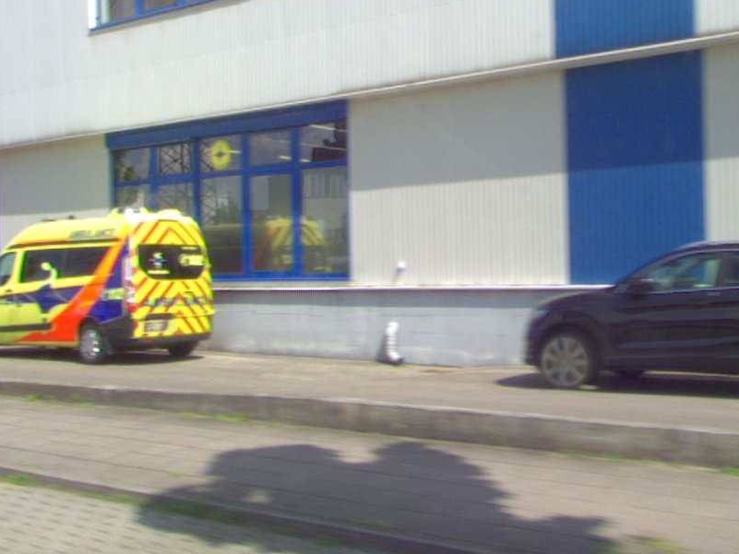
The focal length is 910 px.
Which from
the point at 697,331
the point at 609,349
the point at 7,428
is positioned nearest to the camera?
the point at 7,428

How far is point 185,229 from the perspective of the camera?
1555 cm

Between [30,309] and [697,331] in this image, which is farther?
[30,309]

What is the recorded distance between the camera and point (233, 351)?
1653 centimetres

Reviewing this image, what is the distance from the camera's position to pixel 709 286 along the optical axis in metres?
9.18

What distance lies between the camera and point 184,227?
15589 mm

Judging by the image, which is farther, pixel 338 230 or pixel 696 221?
pixel 338 230

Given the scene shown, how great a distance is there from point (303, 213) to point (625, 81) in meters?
6.11

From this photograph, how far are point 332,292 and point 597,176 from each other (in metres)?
4.98

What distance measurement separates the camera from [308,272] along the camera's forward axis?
1552 centimetres

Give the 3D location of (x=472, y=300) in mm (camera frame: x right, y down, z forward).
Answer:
(1561, 323, 13413)

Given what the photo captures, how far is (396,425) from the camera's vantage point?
708 cm

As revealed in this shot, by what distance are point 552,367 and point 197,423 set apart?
4.20 m

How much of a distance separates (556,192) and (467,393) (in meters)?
3.65

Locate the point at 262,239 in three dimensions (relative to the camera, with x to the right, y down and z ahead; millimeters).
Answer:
(-1977, -693, 17359)

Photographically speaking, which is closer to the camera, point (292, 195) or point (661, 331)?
point (661, 331)

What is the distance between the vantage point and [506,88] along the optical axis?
13.0 meters

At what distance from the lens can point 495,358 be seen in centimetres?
1320

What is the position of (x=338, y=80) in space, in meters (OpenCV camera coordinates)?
(-0.47, -3.02, 14.52)

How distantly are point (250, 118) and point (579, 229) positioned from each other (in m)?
6.62

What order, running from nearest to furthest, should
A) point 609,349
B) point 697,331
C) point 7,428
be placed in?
point 7,428, point 697,331, point 609,349

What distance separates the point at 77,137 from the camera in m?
18.7

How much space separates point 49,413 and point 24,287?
790 cm
